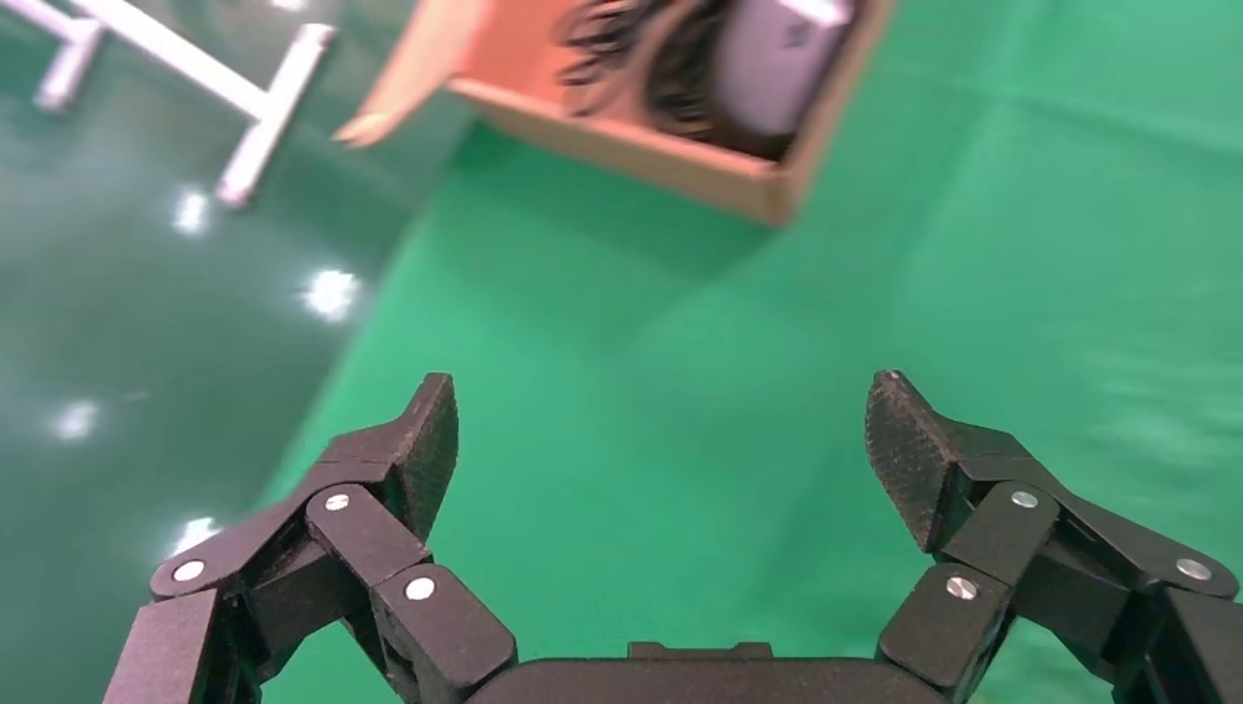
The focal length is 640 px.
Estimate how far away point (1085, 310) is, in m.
0.246
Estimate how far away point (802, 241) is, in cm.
29.3
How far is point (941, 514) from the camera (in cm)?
12.2
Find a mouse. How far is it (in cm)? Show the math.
Pixel: (783, 35)
Opposite edges: (718, 37), (819, 88)
Size in the image = sqrt((819 - 718)^2 + (88 - 37)^2) = 113 px
Physical size ≈ 4.9 cm
Distance from the camera = focal length * physical size / size in the image = 640 * 4.9 / 113 = 27.8 cm
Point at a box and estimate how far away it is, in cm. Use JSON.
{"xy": [477, 47], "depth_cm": 36.1}
